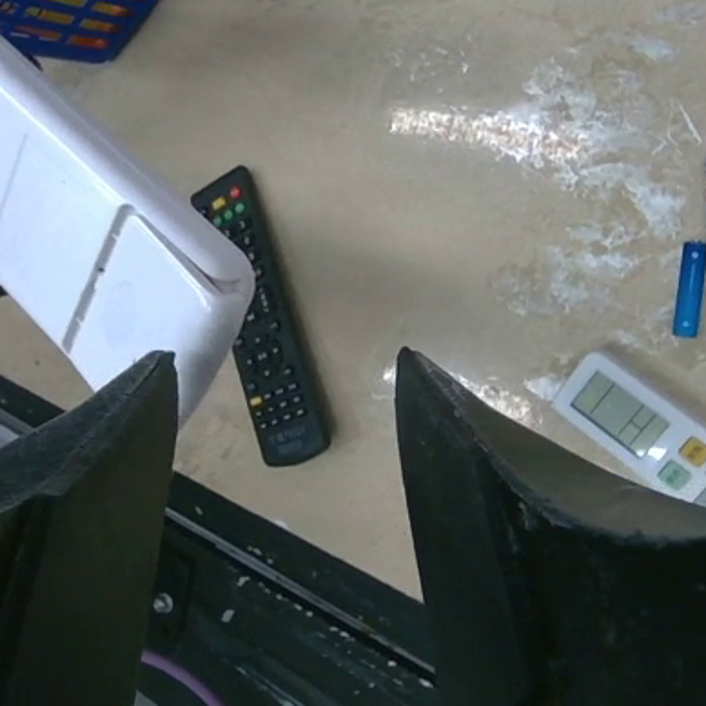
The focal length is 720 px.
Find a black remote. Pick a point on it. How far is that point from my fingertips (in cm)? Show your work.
Where the fingertips would meet: pixel (283, 367), depth ~ 14.9 cm
Black remote: pixel (282, 389), depth ~ 41.9 cm
Forward = object depth - fingertip depth = 41.9 - 14.9 = 27.0 cm
Right of the fingertips ~ -0.3 cm
Down from the fingertips ~ 4.5 cm
Distance = sqrt(forward**2 + right**2 + down**2) = sqrt(27.0**2 + (-0.3)**2 + 4.5**2) = 27.4 cm
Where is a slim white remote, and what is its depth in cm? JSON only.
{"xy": [661, 441], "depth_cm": 31.2}
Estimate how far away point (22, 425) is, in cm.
60.2
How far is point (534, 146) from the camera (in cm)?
36.0
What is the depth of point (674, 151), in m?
0.32
